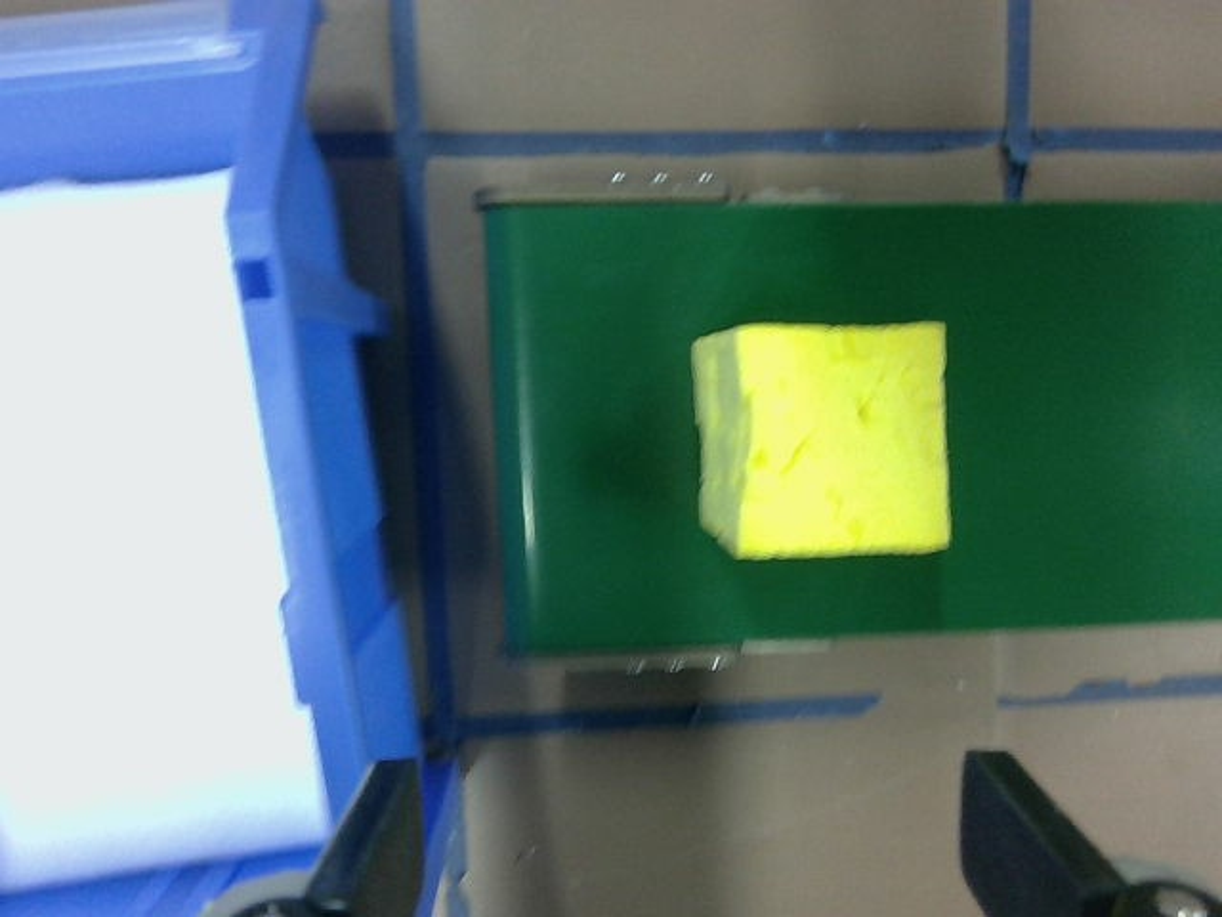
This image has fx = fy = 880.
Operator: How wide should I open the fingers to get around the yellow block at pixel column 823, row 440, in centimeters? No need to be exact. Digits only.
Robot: 7
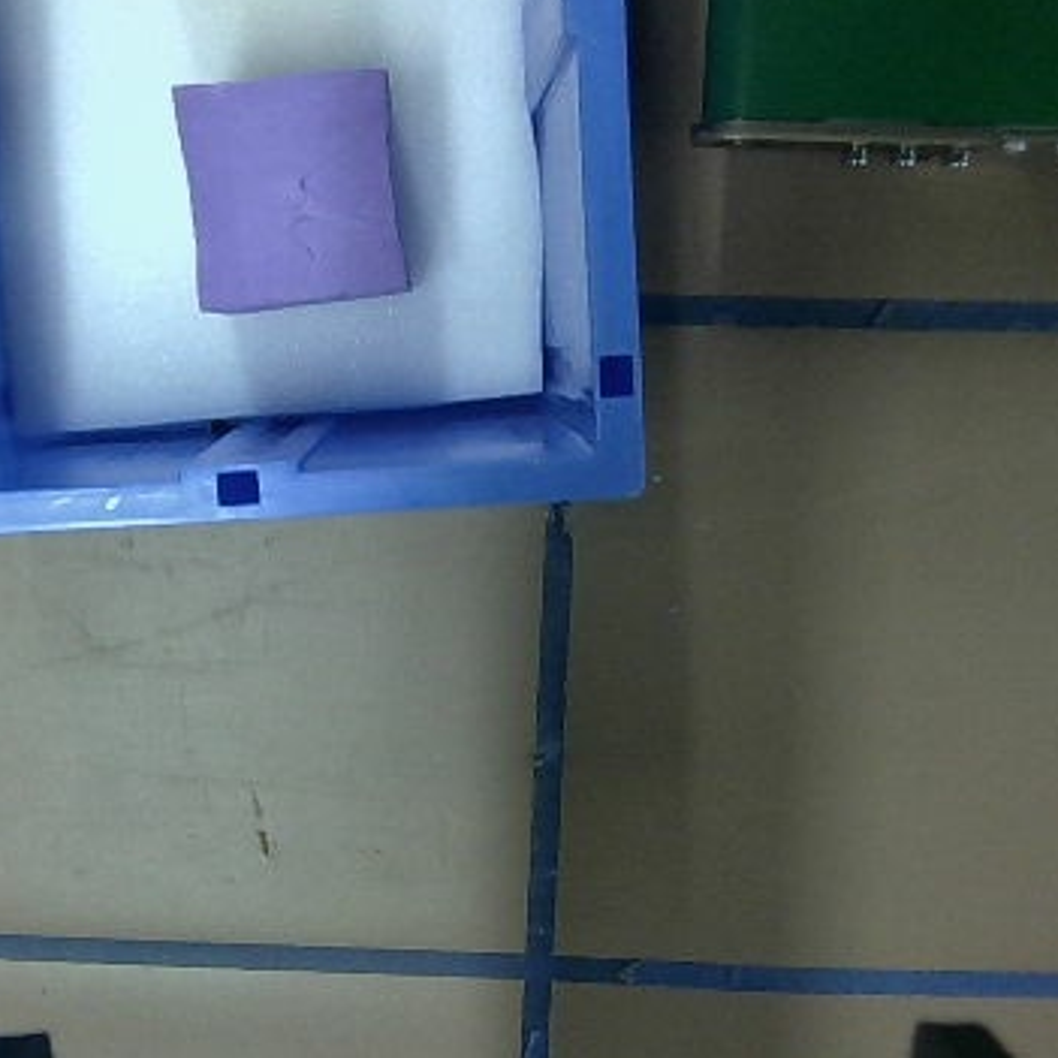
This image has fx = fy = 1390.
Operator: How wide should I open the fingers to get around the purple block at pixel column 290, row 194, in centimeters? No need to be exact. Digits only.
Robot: 6
